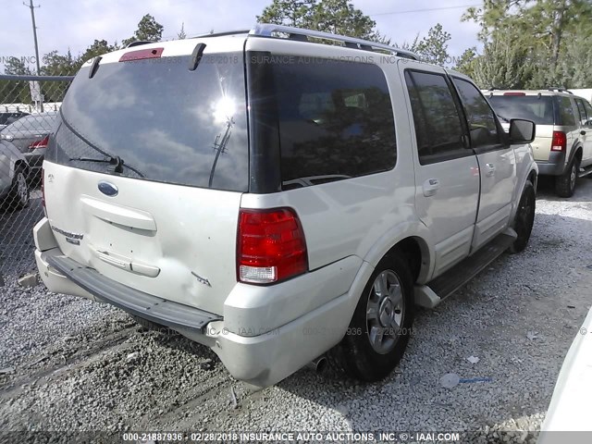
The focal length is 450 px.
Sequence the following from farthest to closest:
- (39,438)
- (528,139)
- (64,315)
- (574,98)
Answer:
1. (574,98)
2. (528,139)
3. (64,315)
4. (39,438)

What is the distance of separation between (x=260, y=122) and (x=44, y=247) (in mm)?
1908

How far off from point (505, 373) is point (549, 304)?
1366mm

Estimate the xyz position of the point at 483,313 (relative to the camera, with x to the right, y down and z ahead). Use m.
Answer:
(1.59, 0.77, 3.83)

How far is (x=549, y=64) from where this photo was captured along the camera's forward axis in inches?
810

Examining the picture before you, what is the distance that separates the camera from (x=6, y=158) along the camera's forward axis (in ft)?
19.5

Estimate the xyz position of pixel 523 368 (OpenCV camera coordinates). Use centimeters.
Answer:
(153, 99, 304)

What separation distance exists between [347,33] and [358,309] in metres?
29.4

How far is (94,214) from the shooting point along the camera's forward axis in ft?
8.33

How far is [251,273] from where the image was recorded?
203 centimetres

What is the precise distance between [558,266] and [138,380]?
4.34 metres

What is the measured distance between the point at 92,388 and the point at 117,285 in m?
0.75

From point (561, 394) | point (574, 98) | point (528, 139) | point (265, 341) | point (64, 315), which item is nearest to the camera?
point (561, 394)

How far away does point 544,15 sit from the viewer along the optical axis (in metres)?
21.3

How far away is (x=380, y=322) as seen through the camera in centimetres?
278

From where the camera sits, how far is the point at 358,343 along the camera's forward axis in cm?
259

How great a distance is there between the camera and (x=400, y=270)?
287 centimetres

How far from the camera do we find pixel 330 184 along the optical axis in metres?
2.26

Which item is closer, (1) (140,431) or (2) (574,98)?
(1) (140,431)

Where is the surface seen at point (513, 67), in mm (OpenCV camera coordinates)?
(8675, -6170, 18000)

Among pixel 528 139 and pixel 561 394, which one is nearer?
pixel 561 394

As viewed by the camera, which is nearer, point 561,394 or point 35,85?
point 561,394

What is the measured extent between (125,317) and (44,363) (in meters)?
0.71
